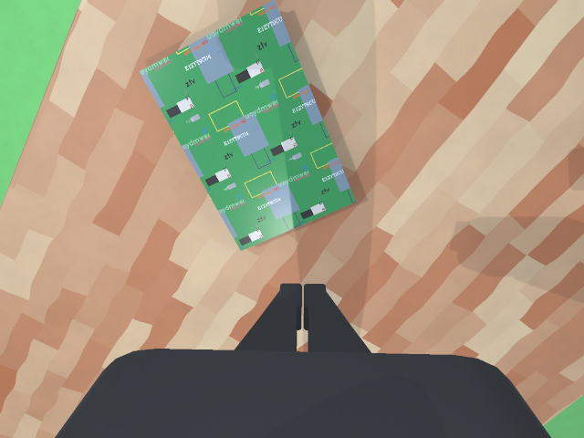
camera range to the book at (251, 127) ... 11.1 inches
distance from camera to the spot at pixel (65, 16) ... 42.8 inches
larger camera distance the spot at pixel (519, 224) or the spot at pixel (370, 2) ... the spot at pixel (519, 224)
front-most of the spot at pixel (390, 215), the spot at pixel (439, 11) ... the spot at pixel (439, 11)
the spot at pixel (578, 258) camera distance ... 14.0 inches
